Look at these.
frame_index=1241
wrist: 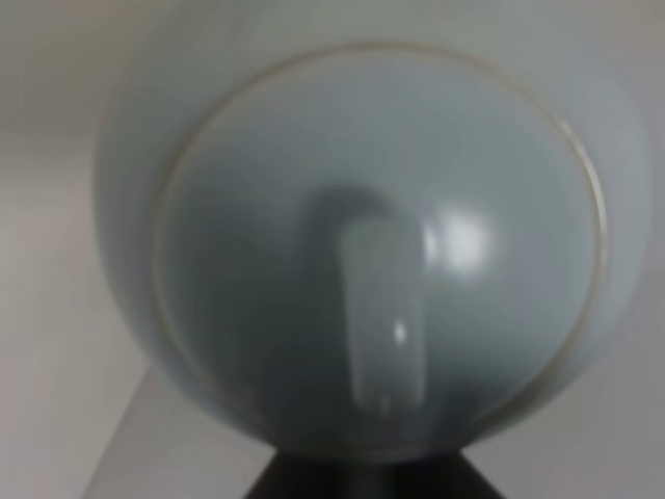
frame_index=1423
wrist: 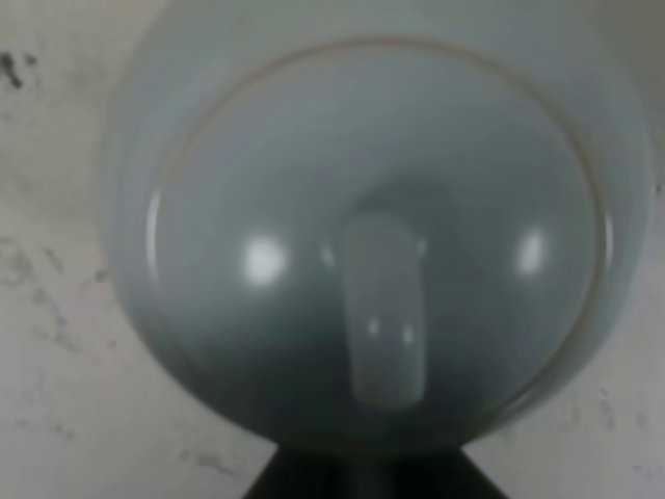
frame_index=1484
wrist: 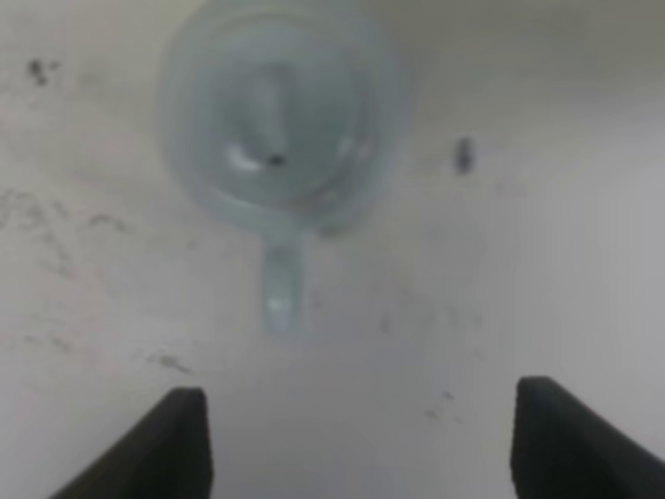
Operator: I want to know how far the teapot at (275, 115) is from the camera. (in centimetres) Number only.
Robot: 22.4
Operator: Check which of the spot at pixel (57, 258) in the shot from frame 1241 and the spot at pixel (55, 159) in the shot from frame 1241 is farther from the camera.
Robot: spot at pixel (57, 258) in the shot from frame 1241
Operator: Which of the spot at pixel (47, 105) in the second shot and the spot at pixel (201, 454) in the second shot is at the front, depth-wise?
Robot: spot at pixel (47, 105) in the second shot
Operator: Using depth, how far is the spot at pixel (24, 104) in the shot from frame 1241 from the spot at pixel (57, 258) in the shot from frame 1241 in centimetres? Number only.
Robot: 7.7
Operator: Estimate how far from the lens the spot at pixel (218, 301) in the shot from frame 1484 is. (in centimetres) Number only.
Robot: 24.4
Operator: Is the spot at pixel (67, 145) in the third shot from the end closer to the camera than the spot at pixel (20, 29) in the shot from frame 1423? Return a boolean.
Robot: False
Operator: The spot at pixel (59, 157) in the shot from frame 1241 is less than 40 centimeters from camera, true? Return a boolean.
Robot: True
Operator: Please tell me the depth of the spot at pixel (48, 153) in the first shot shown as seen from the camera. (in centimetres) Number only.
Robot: 19.1
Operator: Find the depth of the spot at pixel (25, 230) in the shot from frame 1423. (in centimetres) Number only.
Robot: 16.9
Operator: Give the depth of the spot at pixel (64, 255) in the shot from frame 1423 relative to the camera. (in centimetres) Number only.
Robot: 17.0
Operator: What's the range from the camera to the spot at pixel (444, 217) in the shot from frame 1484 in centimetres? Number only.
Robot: 23.4
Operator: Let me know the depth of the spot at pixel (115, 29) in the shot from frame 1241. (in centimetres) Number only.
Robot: 17.5
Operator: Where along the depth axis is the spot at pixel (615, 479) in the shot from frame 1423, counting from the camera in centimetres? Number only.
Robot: 18.0
